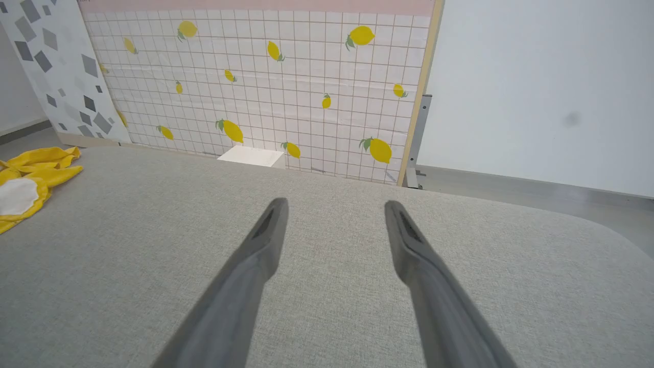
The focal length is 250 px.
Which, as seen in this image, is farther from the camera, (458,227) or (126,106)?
(126,106)

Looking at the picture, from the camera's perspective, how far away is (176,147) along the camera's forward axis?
1.145 m

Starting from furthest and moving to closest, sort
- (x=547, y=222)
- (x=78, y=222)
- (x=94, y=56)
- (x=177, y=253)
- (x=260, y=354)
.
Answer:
(x=94, y=56) > (x=547, y=222) > (x=78, y=222) > (x=177, y=253) > (x=260, y=354)

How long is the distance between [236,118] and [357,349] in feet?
3.139

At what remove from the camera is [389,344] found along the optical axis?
207 mm

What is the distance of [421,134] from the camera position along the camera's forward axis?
3.351 feet

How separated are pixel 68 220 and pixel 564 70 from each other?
4.299ft

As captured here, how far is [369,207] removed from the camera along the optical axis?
370 mm

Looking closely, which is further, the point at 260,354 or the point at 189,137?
the point at 189,137

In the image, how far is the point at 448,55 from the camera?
869mm

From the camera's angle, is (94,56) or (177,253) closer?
(177,253)

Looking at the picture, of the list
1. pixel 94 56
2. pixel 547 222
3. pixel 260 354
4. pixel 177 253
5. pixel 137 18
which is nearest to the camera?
pixel 260 354

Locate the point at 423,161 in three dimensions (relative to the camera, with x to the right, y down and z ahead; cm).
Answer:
(41.7, -9.2, 109.6)

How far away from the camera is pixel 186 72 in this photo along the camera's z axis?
3.059 ft

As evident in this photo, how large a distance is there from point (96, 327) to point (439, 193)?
1.496 feet

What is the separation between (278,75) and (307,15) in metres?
0.207

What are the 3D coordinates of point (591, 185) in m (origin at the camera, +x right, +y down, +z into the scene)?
(1.065, 0.011, 0.975)

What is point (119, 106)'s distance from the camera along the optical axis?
1.093m

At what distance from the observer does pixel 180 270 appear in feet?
0.850

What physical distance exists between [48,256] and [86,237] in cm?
3.9

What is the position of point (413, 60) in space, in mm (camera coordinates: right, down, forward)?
(255, -366, 745)

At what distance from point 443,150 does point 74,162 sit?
1.138 metres

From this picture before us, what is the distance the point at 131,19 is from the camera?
0.870 metres
